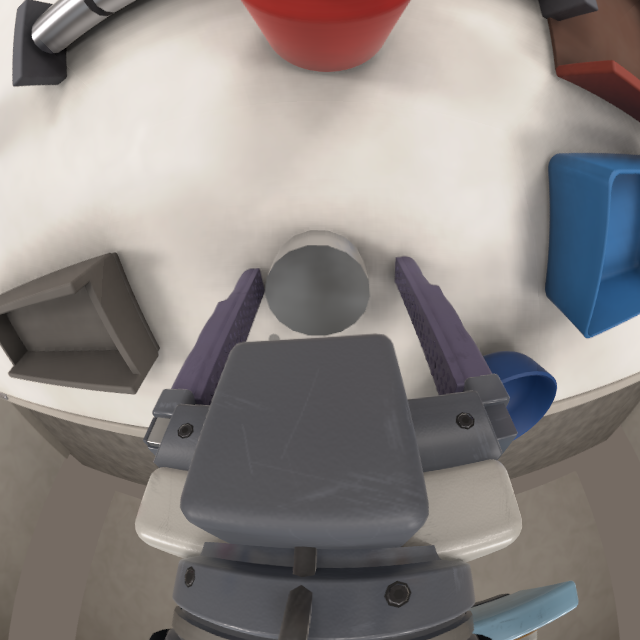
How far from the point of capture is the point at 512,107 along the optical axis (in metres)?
0.098

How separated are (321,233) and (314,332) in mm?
56

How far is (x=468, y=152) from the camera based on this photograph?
11.9cm

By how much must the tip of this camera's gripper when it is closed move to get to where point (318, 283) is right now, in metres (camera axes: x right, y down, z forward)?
(-0.006, 0.009, -0.024)

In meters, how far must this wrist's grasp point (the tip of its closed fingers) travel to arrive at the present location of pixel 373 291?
0.031

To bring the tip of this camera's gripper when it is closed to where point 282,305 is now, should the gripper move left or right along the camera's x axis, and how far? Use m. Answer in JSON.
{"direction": "left", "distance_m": 0.025}

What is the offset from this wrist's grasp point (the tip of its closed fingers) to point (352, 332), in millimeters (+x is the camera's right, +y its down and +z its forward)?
(18, 37, 26)

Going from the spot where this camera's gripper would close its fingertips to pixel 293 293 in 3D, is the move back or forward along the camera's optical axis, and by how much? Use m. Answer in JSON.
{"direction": "back", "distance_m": 0.020}

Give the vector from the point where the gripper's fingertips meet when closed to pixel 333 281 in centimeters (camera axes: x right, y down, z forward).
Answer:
(0.2, 0.8, -2.5)

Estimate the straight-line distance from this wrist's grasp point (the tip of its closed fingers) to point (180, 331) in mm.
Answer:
122

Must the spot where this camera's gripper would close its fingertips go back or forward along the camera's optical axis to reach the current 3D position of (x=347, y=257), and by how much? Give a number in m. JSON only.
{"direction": "back", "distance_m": 0.033}

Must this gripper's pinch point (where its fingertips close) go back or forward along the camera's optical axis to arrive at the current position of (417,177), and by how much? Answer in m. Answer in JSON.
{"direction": "back", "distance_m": 0.036}

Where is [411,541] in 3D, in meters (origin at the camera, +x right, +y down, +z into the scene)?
(0.016, 0.038, 0.035)

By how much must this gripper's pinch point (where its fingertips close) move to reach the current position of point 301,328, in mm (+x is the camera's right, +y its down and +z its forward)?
(-16, 33, -7)

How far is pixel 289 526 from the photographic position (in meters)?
0.025

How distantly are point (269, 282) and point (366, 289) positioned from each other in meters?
0.051

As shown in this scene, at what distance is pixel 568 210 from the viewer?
109mm

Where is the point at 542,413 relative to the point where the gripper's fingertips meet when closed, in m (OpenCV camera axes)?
(0.186, 0.108, 0.010)

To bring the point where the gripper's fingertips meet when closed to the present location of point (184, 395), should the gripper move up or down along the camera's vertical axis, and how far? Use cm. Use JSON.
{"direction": "down", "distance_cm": 5.2}

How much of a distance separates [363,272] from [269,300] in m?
0.052
